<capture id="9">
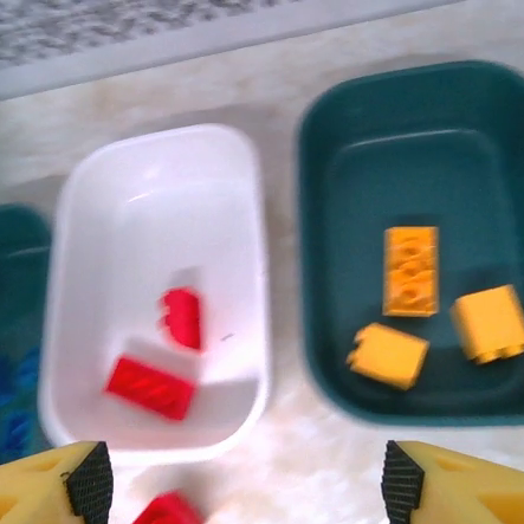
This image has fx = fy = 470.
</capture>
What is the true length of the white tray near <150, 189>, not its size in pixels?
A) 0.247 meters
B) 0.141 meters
A

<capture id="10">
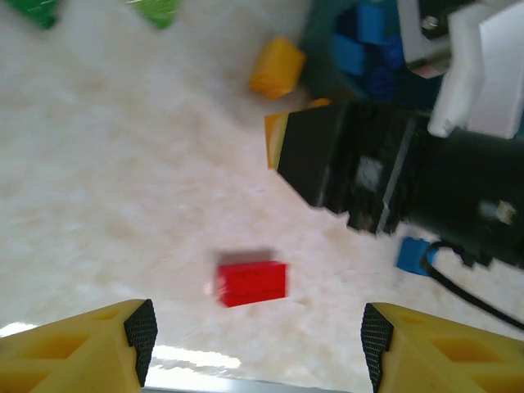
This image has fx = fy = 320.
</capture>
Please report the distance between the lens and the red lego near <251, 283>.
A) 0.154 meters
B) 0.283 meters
B

